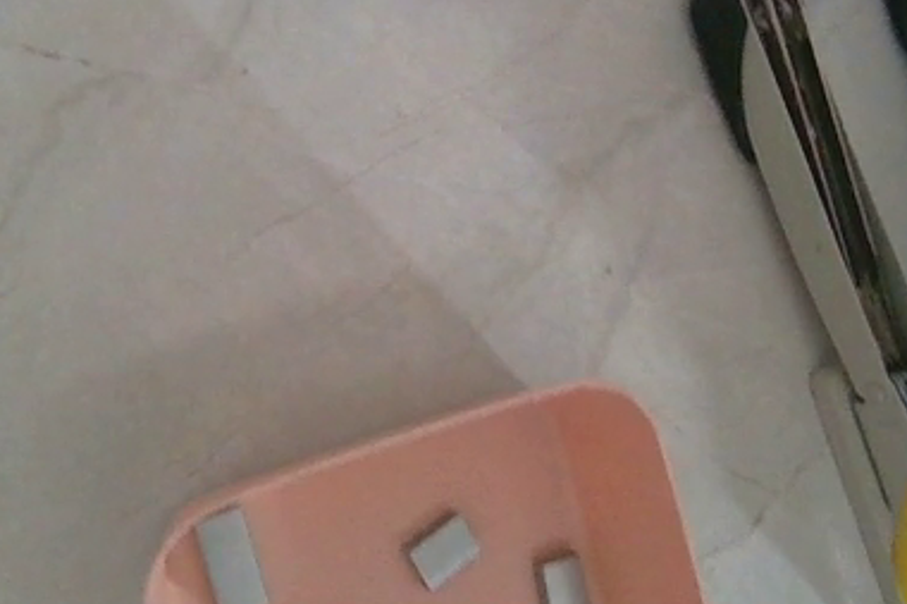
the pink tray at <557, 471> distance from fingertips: 19.3 cm.
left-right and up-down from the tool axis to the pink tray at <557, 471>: Right by 4.0 cm and down by 12.8 cm.
